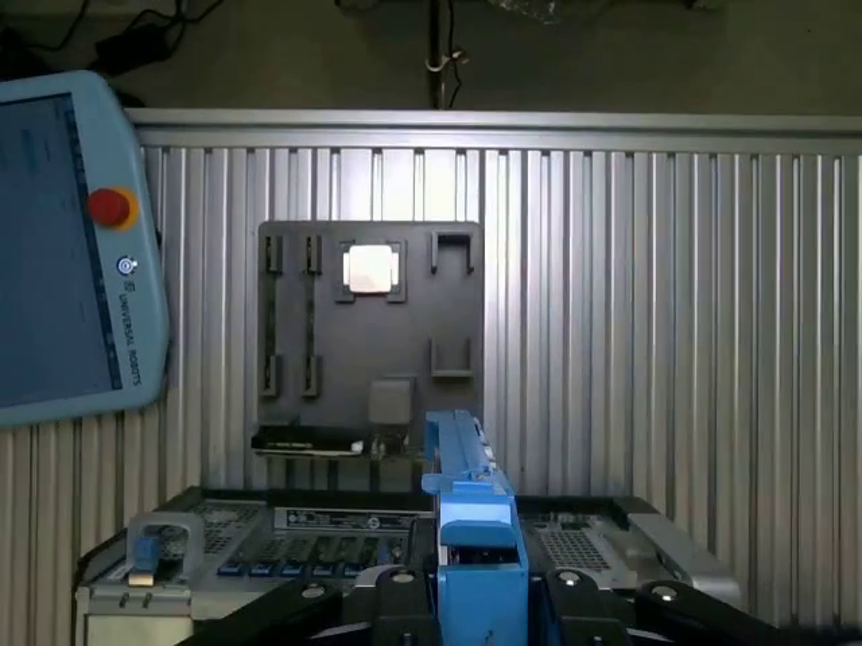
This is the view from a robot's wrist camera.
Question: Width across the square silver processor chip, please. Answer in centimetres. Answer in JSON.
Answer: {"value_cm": 4.8}

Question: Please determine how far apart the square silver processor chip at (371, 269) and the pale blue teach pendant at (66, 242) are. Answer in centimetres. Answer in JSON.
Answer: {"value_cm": 26.5}

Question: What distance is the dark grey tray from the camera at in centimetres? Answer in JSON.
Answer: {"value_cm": 48.3}

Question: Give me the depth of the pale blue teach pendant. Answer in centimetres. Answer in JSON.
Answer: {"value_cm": 45.7}

